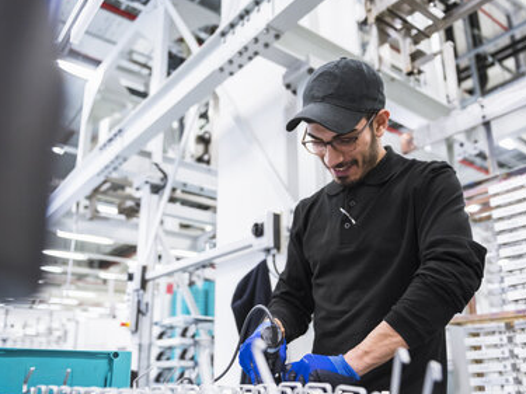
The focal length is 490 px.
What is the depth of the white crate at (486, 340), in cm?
216.6
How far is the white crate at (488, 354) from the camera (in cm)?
214.0
